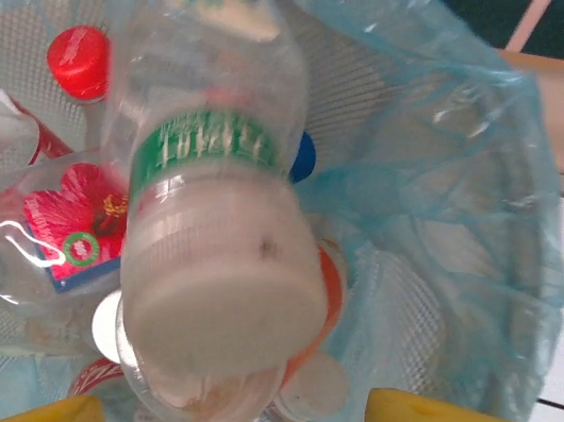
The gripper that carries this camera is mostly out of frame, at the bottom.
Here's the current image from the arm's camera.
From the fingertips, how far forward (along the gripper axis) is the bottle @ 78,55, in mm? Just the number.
135
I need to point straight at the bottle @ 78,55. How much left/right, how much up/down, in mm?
left 66 / up 71
